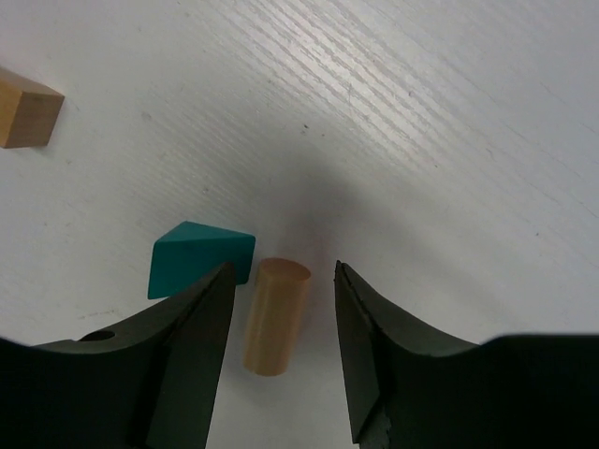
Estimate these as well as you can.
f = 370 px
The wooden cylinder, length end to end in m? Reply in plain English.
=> Best guess, 0.054m.
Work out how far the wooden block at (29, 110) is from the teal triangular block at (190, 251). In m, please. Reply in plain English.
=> The distance is about 0.085m.
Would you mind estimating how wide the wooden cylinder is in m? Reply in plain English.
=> 0.024m or so.
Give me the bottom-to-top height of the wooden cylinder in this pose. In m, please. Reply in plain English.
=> I'd say 0.023m.
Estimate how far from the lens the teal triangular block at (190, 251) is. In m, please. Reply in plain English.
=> Maybe 0.152m.
